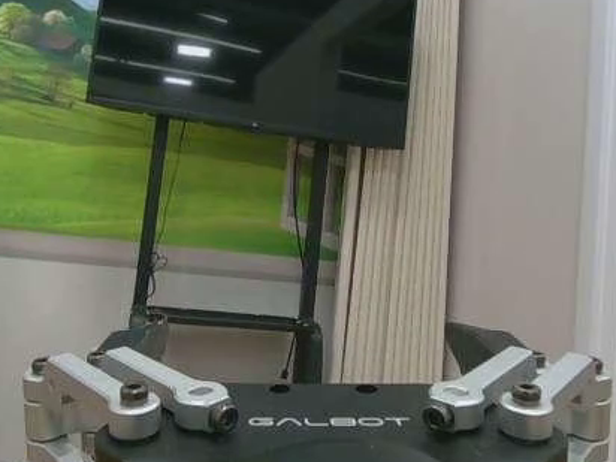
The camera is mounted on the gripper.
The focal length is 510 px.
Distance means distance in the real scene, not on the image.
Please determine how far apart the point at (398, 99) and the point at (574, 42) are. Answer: approx. 1.5 feet
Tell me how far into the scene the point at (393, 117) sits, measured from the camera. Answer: approx. 4.7 feet
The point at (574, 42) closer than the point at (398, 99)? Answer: yes
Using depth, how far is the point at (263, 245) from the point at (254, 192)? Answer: approx. 0.5 feet
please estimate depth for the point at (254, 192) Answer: approx. 5.0 feet
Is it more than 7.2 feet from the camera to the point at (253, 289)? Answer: no
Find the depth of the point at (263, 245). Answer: approx. 5.0 feet
